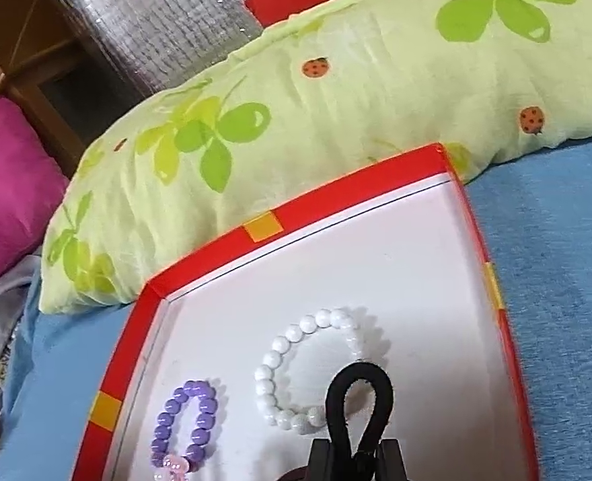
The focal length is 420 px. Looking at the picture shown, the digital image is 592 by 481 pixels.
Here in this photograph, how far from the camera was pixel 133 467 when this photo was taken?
225mm

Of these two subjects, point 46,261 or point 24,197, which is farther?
point 24,197

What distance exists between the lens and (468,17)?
21.8 centimetres

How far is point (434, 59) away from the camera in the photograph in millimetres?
230

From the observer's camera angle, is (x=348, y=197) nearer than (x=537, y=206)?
No

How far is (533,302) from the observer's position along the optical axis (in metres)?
0.163

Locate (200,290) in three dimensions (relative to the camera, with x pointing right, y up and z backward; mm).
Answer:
(-77, -38, -328)

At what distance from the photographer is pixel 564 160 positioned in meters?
0.224

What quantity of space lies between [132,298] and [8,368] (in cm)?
34.6

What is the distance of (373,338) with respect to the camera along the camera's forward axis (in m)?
0.192

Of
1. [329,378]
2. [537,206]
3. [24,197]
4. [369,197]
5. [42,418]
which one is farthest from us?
[24,197]

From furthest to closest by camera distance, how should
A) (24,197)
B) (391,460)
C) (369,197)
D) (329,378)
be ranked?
1. (24,197)
2. (369,197)
3. (329,378)
4. (391,460)

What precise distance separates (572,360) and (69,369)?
0.484 meters

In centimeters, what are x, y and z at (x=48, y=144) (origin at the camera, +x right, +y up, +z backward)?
(-54.2, 24.3, -78.5)

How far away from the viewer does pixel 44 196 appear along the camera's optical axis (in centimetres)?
68.5

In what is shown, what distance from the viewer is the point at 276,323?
243mm

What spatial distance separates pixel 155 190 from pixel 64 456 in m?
0.247

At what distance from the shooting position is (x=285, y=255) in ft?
0.953

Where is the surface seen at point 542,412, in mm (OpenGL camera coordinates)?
(92, -60, -124)

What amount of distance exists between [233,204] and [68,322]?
0.354 m

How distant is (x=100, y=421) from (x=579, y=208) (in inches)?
13.23

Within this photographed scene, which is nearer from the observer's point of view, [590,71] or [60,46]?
[590,71]

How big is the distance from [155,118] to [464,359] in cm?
36.0
